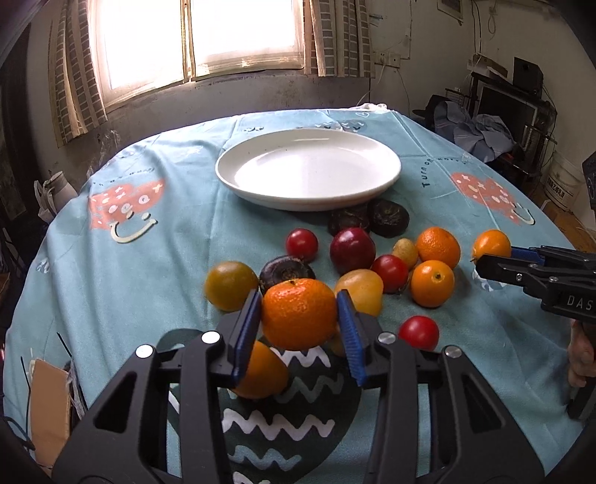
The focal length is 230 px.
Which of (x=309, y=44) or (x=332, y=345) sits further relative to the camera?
(x=309, y=44)

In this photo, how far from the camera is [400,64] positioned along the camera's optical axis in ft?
3.067

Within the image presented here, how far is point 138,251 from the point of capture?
20.9cm

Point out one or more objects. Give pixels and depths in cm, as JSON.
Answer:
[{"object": "bumpy mandarin", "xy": [298, 314], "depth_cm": 10.1}, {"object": "tabletop", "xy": [148, 260], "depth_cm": 20.0}]

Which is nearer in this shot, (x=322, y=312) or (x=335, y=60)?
(x=322, y=312)

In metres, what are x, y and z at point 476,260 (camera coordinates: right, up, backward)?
(0.139, -0.018, -0.138)

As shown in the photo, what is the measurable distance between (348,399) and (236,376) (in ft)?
0.302

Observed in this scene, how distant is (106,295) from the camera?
6.19 inches

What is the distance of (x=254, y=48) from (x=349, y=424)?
1222mm

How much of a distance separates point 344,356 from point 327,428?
0.165 feet

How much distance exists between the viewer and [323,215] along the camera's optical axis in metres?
0.246

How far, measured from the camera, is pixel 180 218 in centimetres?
24.4

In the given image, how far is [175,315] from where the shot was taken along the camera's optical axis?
0.521 feet

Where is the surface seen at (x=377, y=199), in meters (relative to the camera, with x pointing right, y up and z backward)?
(0.088, 0.041, -0.241)

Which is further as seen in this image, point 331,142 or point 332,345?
point 331,142

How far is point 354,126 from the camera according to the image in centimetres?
45.2

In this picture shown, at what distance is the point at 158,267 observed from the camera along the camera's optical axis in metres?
0.195

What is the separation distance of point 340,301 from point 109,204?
1.186 feet
